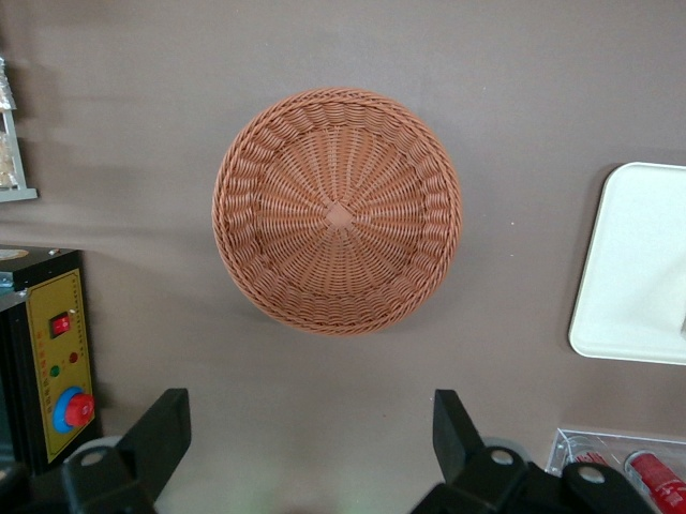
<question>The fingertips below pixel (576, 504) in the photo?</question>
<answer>No.</answer>
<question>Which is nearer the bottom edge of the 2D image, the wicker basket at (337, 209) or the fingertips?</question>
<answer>The fingertips.</answer>
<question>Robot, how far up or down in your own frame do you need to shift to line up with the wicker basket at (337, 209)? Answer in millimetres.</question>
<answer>Up 58 mm.</answer>
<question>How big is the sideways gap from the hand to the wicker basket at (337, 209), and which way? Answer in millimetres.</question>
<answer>Right 3 mm.</answer>
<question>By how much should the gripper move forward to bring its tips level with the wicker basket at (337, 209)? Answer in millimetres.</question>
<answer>381 mm.</answer>
